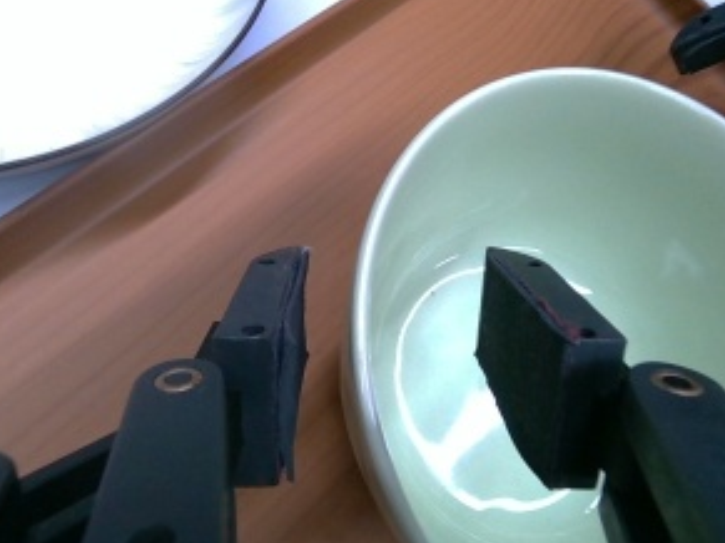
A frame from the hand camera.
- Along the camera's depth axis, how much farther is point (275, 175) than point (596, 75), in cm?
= 4.0
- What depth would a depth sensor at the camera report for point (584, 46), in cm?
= 21.6
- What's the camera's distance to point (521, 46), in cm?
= 20.6
